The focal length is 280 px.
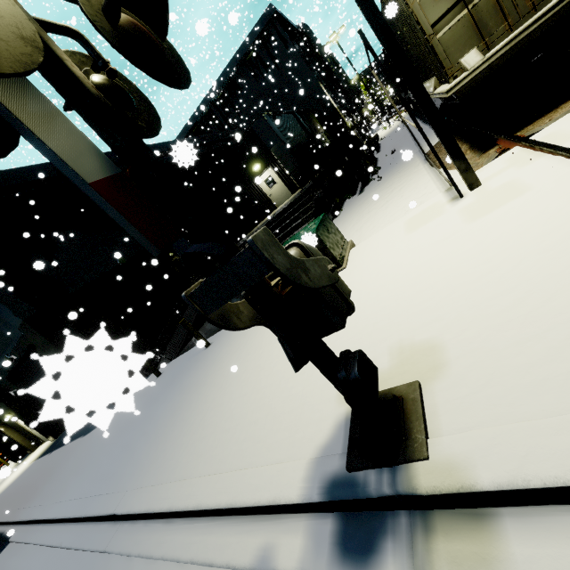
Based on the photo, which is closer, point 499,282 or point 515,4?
point 499,282

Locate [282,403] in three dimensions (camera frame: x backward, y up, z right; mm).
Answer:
(-3762, -1569, -29)

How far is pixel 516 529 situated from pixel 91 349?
47.1 ft

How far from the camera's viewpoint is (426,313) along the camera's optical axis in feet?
10.5

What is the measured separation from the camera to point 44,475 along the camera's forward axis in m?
11.1

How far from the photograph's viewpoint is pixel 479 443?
1847 millimetres

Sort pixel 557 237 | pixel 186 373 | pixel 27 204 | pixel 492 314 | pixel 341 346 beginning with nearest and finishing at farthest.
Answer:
pixel 492 314, pixel 557 237, pixel 341 346, pixel 186 373, pixel 27 204

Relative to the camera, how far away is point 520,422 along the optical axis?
5.88 ft

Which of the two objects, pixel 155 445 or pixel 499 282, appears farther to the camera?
pixel 155 445

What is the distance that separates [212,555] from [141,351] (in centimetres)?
1300

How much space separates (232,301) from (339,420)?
10436mm

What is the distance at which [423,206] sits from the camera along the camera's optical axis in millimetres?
5801

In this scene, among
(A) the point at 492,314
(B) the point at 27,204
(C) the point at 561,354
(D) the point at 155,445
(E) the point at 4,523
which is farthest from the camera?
(B) the point at 27,204

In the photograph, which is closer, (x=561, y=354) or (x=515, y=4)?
(x=561, y=354)

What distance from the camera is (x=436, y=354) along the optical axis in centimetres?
267

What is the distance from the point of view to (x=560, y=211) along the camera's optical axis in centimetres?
300

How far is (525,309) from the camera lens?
240 centimetres

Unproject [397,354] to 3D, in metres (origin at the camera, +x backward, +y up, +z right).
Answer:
(-3.02, -0.73, 1.19)

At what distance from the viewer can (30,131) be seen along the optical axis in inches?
51.1

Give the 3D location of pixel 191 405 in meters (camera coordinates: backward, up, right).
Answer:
(-6.02, -2.55, -1.97)

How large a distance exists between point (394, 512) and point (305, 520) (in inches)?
33.7

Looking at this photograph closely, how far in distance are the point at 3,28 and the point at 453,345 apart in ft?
11.4

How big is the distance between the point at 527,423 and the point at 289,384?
2741 mm
